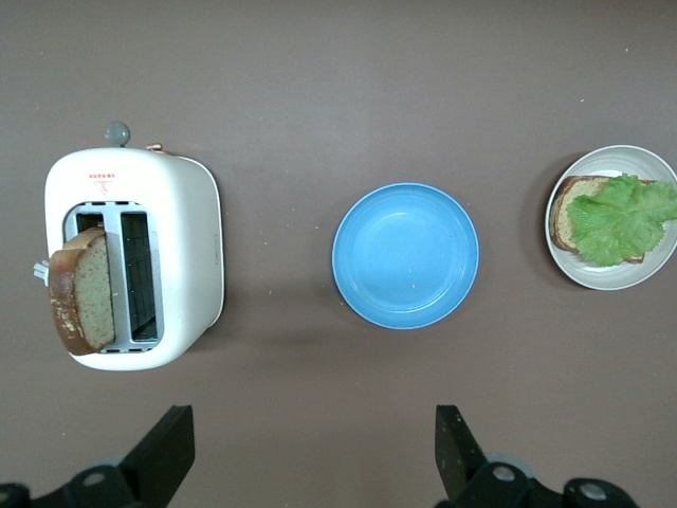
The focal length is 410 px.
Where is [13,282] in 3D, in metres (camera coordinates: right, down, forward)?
(-0.446, 0.032, 0.551)

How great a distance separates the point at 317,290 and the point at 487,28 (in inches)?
16.40

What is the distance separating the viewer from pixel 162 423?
13.3 centimetres

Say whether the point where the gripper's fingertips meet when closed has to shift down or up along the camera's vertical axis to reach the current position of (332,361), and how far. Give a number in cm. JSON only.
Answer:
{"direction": "down", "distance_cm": 8.6}

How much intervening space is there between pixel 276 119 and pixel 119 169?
22.3 cm

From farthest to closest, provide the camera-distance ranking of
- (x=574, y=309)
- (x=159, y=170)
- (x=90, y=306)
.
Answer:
(x=574, y=309) → (x=159, y=170) → (x=90, y=306)

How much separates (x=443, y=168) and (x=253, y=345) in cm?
36.2

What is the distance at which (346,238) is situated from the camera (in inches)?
21.72

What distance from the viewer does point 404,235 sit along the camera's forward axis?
56.2 centimetres

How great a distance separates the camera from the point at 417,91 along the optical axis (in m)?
0.542

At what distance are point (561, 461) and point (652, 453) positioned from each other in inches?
5.72

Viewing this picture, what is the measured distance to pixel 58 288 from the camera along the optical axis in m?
0.331

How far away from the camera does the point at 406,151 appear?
0.553 meters

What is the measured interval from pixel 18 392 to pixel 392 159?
0.616m

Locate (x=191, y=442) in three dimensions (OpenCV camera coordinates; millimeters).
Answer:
(-55, 67, 149)

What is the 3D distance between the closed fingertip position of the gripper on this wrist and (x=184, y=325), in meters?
0.293

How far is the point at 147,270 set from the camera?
0.446 m

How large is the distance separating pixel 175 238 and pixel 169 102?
0.765 ft

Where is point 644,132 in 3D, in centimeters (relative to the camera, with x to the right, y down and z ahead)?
(42.2, -17.5, 56.7)

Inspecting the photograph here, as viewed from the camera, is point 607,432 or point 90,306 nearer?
point 90,306

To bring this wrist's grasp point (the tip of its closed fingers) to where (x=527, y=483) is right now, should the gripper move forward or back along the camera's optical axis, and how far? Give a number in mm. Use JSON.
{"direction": "back", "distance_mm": 64}

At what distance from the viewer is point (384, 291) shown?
0.572m

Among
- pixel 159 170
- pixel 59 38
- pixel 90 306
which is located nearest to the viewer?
pixel 90 306

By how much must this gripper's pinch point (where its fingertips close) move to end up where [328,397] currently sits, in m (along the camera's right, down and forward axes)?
(-0.010, 0.141, 0.434)

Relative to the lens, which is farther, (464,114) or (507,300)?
(507,300)

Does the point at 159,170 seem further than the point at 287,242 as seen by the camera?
No

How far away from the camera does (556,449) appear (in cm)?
62.9
